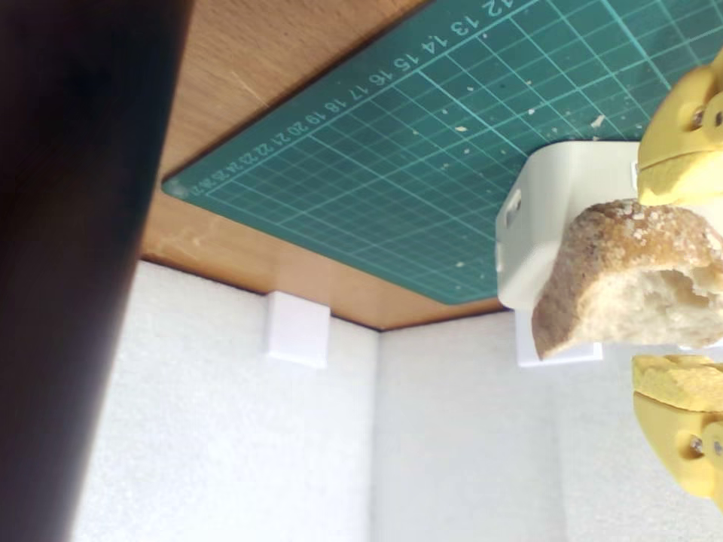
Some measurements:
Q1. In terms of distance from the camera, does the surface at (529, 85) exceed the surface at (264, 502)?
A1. nope

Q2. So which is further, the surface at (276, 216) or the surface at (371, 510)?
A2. the surface at (371, 510)

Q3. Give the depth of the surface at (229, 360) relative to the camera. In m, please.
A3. about 0.481 m

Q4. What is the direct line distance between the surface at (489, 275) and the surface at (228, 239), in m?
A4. about 0.205 m

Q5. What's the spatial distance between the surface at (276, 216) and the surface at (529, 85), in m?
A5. about 0.182 m

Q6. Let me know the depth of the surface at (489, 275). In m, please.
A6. about 0.446 m

